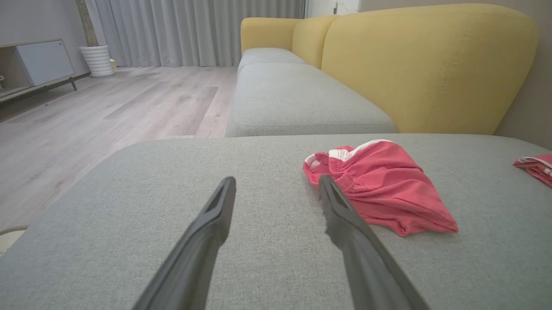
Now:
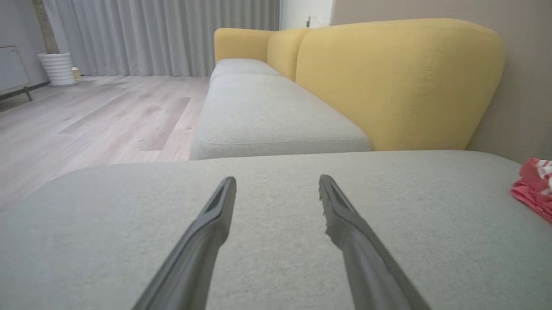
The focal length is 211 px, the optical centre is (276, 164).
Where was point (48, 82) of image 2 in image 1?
[89, 73]
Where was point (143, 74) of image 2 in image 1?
[173, 65]
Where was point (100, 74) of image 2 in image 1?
[134, 65]
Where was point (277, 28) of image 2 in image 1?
[303, 16]
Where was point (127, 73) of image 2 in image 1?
[159, 64]
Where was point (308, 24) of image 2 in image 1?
[335, 11]
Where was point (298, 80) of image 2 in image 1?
[323, 68]
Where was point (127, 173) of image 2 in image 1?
[181, 144]
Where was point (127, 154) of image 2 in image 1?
[164, 138]
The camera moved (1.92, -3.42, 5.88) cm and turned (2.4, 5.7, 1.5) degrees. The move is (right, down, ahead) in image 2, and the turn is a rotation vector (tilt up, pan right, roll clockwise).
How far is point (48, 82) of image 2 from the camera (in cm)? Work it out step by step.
In image 1: (89, 73)
Lens distortion: too large to triangulate
Depth ≈ 242.1 cm
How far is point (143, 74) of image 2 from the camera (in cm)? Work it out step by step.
In image 1: (173, 65)
Lens distortion: small
Without the rotation = (173, 65) rotated by (-2.4, -5.7, -1.5) degrees = (145, 73)
Parallax in x = 145 − 143 = 2 px, too small to triangulate
Depth ≈ 324.8 cm
